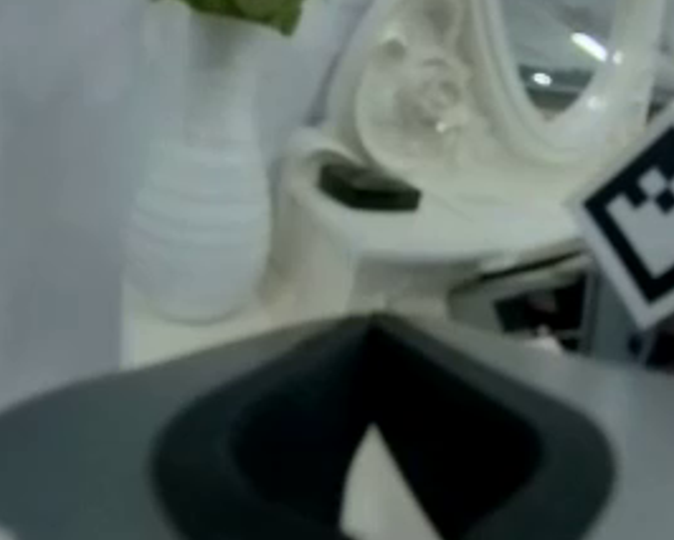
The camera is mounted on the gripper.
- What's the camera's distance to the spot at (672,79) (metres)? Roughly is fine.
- 3.43 m
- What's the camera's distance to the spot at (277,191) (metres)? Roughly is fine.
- 0.33 m
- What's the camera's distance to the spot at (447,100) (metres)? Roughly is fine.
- 0.31 m
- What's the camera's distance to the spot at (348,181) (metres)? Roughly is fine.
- 0.27 m
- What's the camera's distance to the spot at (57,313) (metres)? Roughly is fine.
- 0.32 m
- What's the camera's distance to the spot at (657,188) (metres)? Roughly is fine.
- 0.12 m
